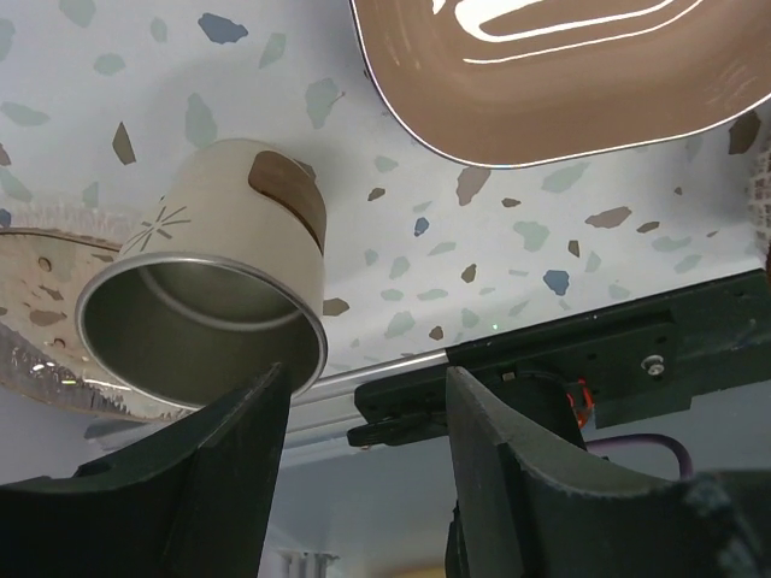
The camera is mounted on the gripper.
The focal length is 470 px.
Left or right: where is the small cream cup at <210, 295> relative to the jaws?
left
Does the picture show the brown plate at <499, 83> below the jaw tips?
no
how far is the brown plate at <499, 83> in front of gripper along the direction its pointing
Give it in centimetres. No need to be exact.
~8 centimetres
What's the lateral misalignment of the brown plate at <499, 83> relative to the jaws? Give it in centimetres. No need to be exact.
4 centimetres to the right
